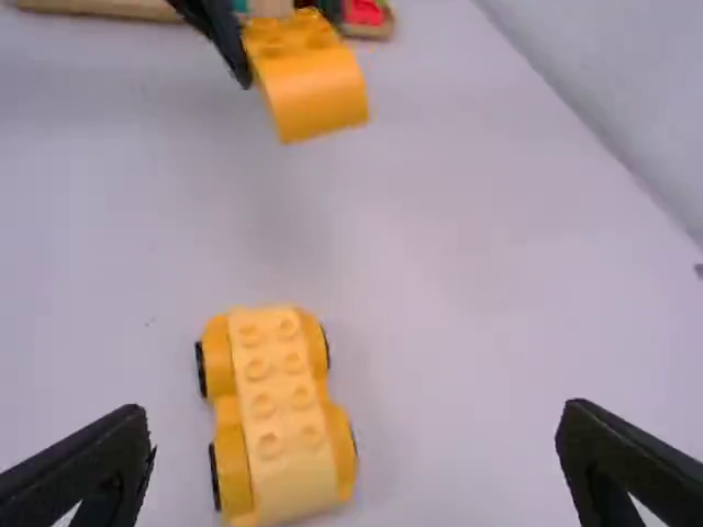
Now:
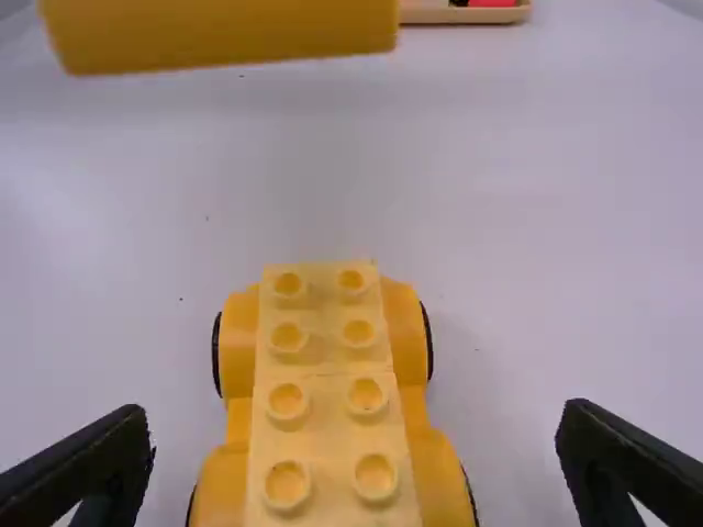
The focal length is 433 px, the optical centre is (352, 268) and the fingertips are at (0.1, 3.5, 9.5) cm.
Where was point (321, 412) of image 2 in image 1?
[280, 408]
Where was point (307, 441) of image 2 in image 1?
[275, 424]
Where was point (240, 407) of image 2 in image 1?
[226, 403]
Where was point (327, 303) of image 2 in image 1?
[275, 343]
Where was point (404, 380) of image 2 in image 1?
[316, 377]
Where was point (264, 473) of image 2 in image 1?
[256, 441]
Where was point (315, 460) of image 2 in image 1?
[281, 432]
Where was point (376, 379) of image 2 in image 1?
[305, 386]
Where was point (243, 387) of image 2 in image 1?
[225, 390]
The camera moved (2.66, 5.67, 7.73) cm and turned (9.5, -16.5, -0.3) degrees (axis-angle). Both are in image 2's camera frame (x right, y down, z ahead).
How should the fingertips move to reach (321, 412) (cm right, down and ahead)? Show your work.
Match in image 1: (280, 408)
Lens distortion: small
Without the rotation = (280, 408) rotated by (-9.5, 16.5, 0.3) degrees = (404, 492)
Parallax in x = 404 - 321 = 83 px
Pixels from centre = 404 - 352 = 52 px
Depth = (focal length * move right - pixels from centre * move ahead) / parallax = (433 * 2.66 - 52 * 7.73) / 83 = (1151.78 - 401.96) / 83 = 749.82 / 83 = 9.0 cm
Right of the camera = (x - centre x) * depth / focal length = (321 - 352) * 9.0 / 433 = -0.6 cm
Down from the camera = (y - centre y) * depth / focal length = (412 - 268) * 9.0 / 433 = 3.0 cm
Offset = (right, down, depth) - fingertips = (-0.6, 3.0, 9.0) - (0.1, 3.5, 9.5) = (-0.7, -0.5, -0.5) cm
If I closed now, would that point be between the fingertips? yes
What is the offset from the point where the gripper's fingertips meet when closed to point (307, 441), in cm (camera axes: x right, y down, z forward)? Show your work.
Match in image 1: (275, 424)
Lens distortion: small
Without the rotation = (275, 424) rotated by (-9.5, 16.5, 0.3) degrees = (399, 509)
Parallax in x = 399 - 307 = 92 px
Pixels from centre = 399 - 352 = 47 px
Depth = (focal length * move right - pixels from centre * move ahead) / parallax = (433 * 2.66 - 47 * 7.73) / 92 = (1151.78 - 363.31) / 92 = 788.47 / 92 = 8.6 cm
Right of the camera = (x - centre x) * depth / focal length = (307 - 352) * 8.6 / 433 = -0.9 cm
Down from the camera = (y - centre y) * depth / focal length = (441 - 268) * 8.6 / 433 = 3.4 cm
Offset = (right, down, depth) - fingertips = (-0.9, 3.4, 8.6) - (0.1, 3.5, 9.5) = (-1.0, -0.1, -0.9) cm
If I closed now, would that point be between the fingertips? yes
